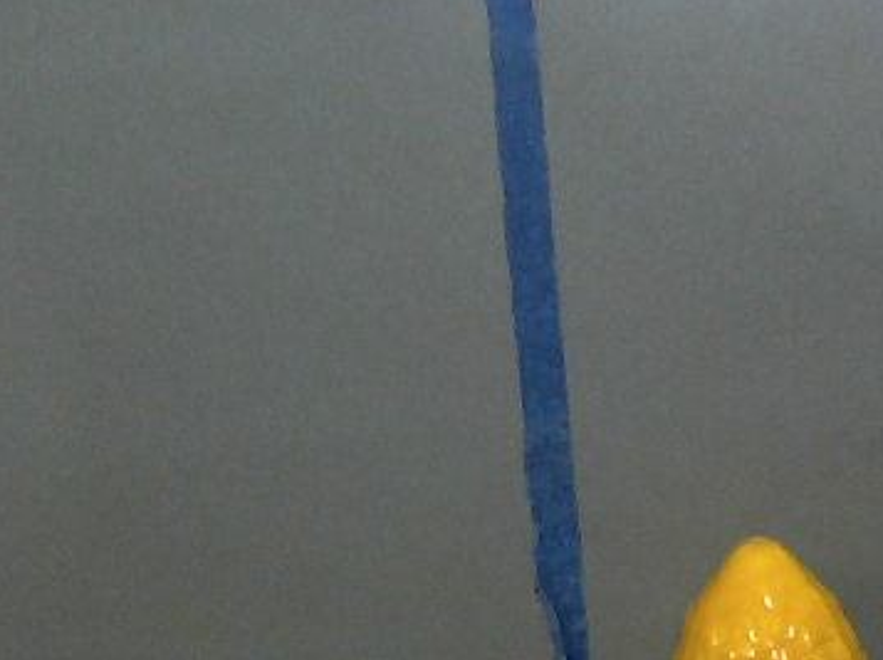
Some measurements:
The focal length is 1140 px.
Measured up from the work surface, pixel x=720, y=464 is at 0 inches.
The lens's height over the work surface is 9 inches.
